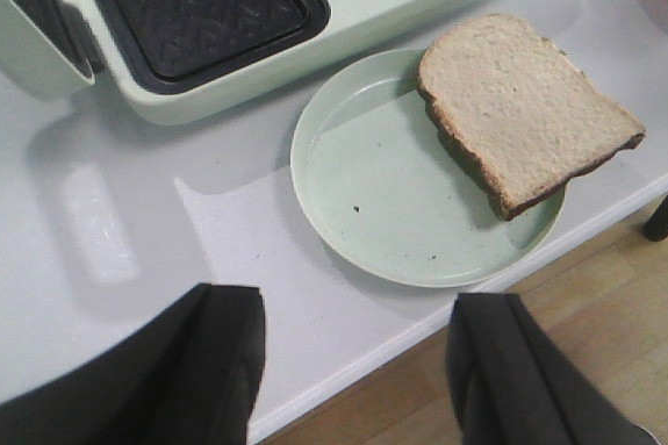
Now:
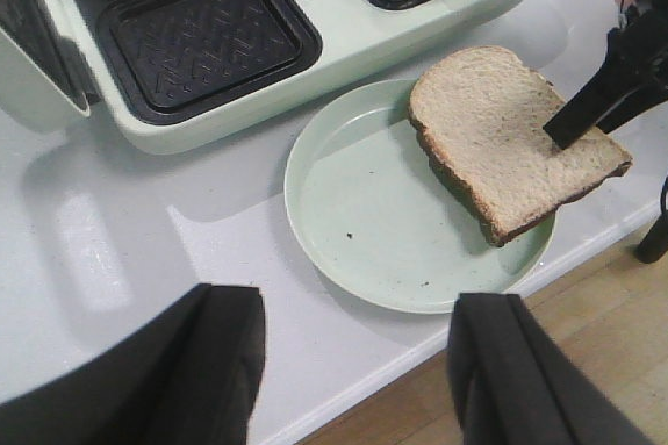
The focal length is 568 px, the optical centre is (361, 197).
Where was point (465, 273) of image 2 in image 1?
[473, 247]
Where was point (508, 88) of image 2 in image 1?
[519, 58]
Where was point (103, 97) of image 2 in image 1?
[108, 65]
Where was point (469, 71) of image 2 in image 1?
[480, 40]
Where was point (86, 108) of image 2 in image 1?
[91, 76]
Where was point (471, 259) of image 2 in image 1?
[479, 233]
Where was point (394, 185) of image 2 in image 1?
[402, 157]
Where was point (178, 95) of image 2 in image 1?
[183, 64]
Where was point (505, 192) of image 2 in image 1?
[516, 164]
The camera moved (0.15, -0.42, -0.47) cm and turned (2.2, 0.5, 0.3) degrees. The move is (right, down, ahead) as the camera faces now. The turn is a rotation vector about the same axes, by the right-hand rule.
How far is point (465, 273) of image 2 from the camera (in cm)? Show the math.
In image 1: (473, 247)
Lens distortion: small
Without the rotation = (473, 247) rotated by (-2.2, -0.5, -0.3) degrees = (469, 268)
Shift in y = 268 - 273 = -5 px, too small to triangulate
Estimated depth ≈ 37.3 cm
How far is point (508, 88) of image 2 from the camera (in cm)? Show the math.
In image 1: (519, 58)
Lens distortion: small
Without the rotation = (519, 58) rotated by (-2.2, -0.5, -0.3) degrees = (512, 80)
Shift in y = 80 - 88 = -8 px, too small to triangulate
Estimated depth ≈ 40.8 cm
